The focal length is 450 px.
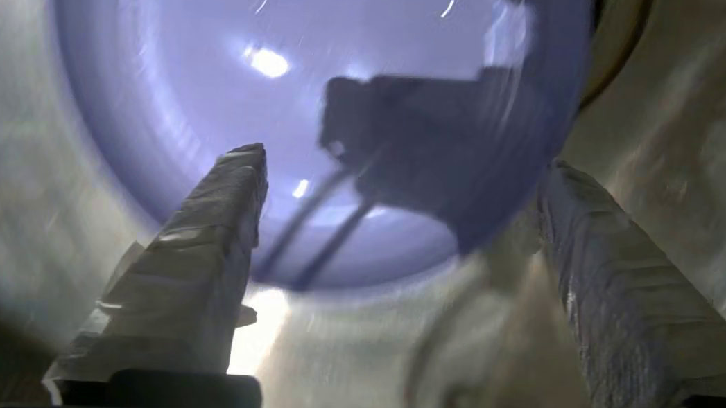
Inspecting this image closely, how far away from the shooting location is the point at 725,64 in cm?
16.4

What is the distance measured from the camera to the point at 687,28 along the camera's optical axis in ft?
0.530

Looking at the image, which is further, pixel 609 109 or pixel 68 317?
pixel 68 317

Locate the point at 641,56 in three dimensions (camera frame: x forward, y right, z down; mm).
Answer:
(167, 106, -56)

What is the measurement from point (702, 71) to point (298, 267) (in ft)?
0.583

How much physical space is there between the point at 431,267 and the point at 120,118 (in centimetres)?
14.7

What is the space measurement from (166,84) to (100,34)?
0.105 ft

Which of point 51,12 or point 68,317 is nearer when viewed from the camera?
point 51,12

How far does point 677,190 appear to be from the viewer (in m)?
0.183

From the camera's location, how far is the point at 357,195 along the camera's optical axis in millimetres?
198

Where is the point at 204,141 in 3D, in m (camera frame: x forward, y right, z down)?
(0.197, -0.070, -0.028)

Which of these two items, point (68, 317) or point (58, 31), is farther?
point (68, 317)

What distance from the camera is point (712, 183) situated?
0.179m

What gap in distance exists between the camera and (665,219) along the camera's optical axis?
18.8cm

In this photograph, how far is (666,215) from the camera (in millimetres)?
187

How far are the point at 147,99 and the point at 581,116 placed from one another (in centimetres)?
18.2

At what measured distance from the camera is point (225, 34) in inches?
7.16
